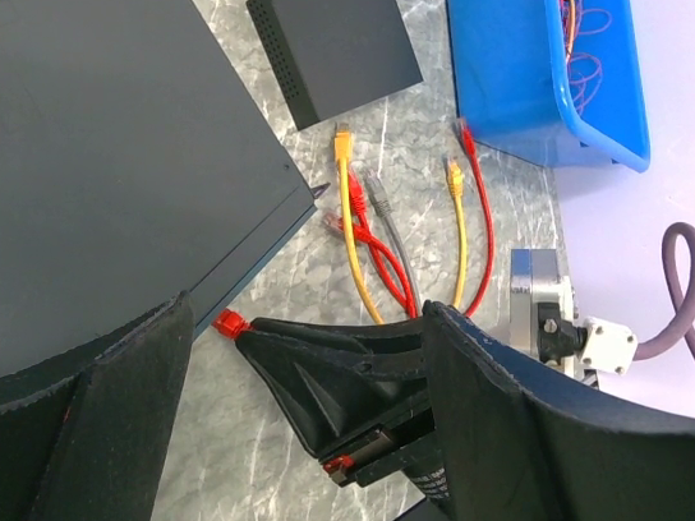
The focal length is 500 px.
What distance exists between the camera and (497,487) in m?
0.087

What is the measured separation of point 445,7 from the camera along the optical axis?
1.865 feet

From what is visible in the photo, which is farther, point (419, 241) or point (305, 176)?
point (419, 241)

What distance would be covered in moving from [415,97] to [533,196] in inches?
10.79

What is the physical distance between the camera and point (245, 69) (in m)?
0.347

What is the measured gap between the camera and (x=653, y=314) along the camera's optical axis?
0.713 metres

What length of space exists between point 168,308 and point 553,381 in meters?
0.094

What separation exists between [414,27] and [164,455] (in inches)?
19.72

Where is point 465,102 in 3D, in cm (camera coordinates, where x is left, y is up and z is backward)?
(-13.0, 17.4, -55.1)

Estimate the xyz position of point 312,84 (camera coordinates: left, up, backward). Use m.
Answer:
(0.025, 0.127, -0.358)

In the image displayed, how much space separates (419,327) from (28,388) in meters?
0.216

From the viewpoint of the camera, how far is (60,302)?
0.206m

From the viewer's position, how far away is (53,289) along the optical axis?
20.5 cm

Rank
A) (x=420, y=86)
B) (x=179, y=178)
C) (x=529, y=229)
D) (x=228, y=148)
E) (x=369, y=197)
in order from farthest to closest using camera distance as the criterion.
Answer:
(x=529, y=229), (x=420, y=86), (x=369, y=197), (x=228, y=148), (x=179, y=178)

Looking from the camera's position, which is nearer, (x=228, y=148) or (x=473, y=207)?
(x=228, y=148)

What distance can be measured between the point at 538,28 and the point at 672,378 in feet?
1.717

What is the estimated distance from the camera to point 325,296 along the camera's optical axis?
0.381 meters

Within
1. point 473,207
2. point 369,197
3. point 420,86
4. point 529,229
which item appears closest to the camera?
point 369,197

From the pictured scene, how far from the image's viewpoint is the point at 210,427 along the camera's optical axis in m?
0.299

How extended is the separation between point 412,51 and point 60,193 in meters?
0.350

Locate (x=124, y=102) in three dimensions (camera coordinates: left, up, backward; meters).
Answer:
(0.108, 0.076, -0.235)

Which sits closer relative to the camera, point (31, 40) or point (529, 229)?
point (31, 40)

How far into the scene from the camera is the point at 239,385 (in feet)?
1.041
